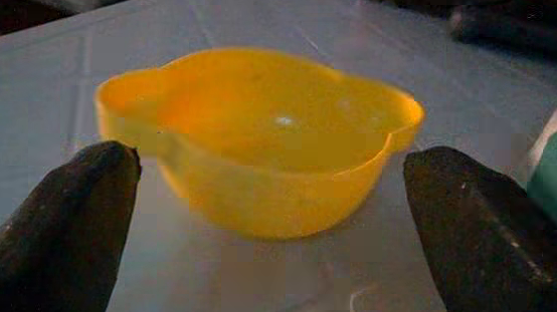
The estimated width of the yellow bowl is 0.112 m.
